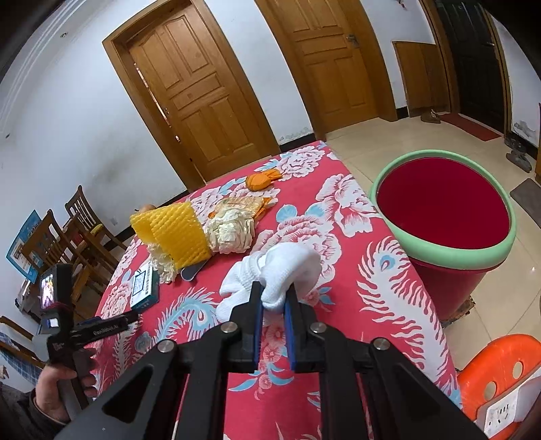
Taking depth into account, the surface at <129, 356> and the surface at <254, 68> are 74.4 inches apart.
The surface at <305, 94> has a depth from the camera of 58.9 inches.
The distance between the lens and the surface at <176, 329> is 8.4 inches.
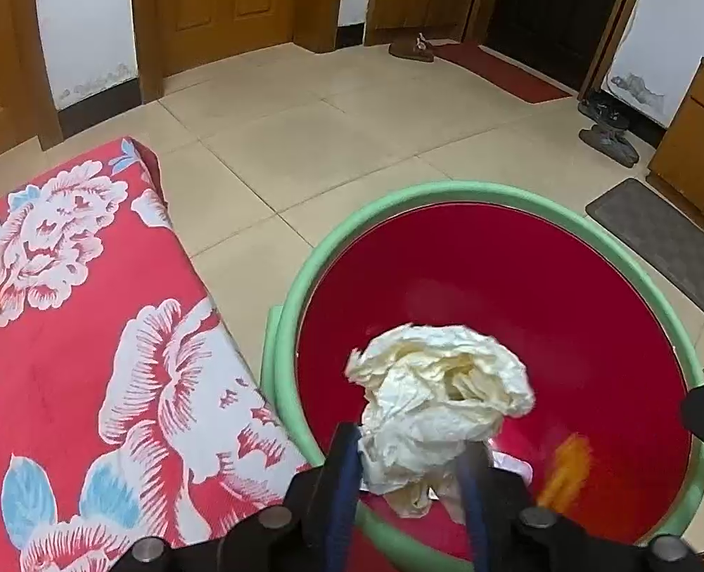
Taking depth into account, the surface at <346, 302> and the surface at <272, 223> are 33.4 inches apart.
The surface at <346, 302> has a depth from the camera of 10.1 inches.
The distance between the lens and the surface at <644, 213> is 48.8 inches.
